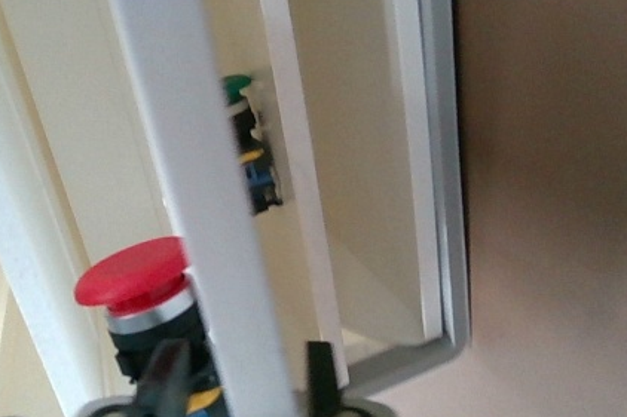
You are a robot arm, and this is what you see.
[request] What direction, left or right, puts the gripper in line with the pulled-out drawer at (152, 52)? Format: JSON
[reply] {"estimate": "left"}
